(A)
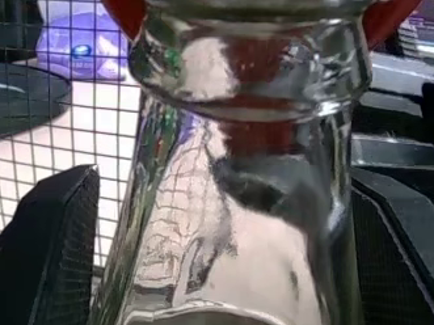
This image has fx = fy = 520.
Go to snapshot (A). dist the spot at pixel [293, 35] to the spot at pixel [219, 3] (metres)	0.011
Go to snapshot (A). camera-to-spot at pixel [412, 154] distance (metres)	0.137
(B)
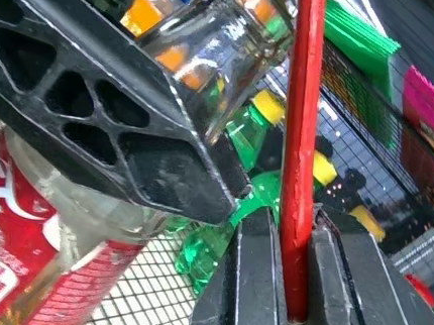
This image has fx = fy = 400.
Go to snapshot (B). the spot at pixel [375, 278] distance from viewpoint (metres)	0.065
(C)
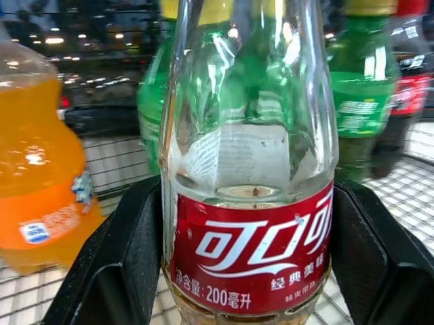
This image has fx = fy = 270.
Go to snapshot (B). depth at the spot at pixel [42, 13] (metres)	0.071
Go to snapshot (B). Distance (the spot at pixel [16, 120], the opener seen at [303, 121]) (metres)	0.058
